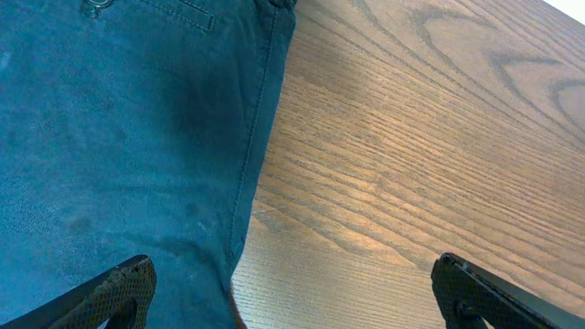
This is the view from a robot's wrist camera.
[request] What distance is the garment @ (x=119, y=137) from the camera at?
[reply] Roughly 18.5 centimeters
[request] I need to know: is the spot at (x=64, y=35) nearer the camera than the spot at (x=571, y=26) is?
[reply] Yes
[request] How far is the spot at (x=562, y=102) away from the spot at (x=395, y=51)?
[reply] Roughly 24.0 centimeters
